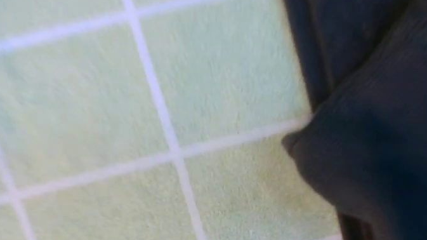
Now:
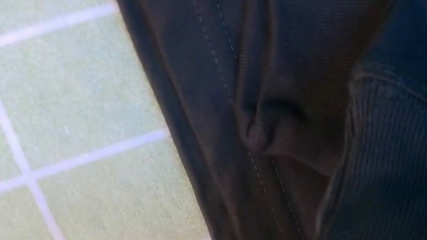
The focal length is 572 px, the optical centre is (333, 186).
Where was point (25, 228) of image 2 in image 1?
out of view
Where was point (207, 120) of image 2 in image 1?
[380, 231]
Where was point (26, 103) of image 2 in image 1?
[218, 207]
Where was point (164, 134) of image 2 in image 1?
out of view
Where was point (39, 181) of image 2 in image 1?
out of view
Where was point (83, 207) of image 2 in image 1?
out of view
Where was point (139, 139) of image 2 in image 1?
out of view
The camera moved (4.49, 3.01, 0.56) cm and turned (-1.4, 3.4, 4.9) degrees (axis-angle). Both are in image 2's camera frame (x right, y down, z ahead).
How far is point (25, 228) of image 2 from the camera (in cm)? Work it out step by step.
Match in image 1: out of view, so can't triangulate
Estimated depth ≈ 17.8 cm
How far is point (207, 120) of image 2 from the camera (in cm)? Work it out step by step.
Match in image 1: (380, 231)
Lens distortion: small
Corrected for the turn = (380, 231) rotated by (1.4, -3.4, -4.9) degrees = (349, 214)
Disparity in x = 349 - 207 = 142 px
Pixels from centre = 349 - 333 = 16 px
Depth = (focal length × move right - pixels from centre × move ahead) / disparity = (572 × 4.49 - 16 × 0.56) / 142 = (2568.28 - 8.96) / 142 = 2559.32 / 142 = 18.0 cm
